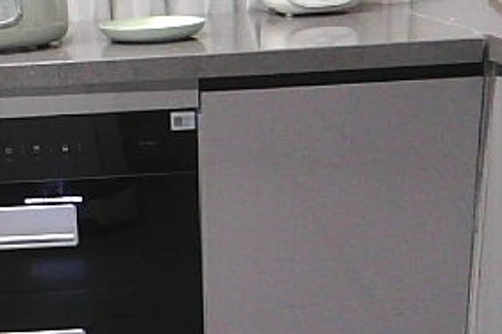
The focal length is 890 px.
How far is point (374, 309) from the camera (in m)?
1.568
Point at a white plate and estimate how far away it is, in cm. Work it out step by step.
Location: (142, 29)
Edge pixels: (104, 33), (204, 24)
Size in pixels = √((204 - 104)² + (33 - 24)²) = 100 px
Physical size ≈ 17.8 cm
Distance from the camera = focal length · physical size / size in pixels = 890 · 17.8 / 100 = 158.4 cm
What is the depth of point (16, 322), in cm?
158.2
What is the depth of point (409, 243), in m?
1.527
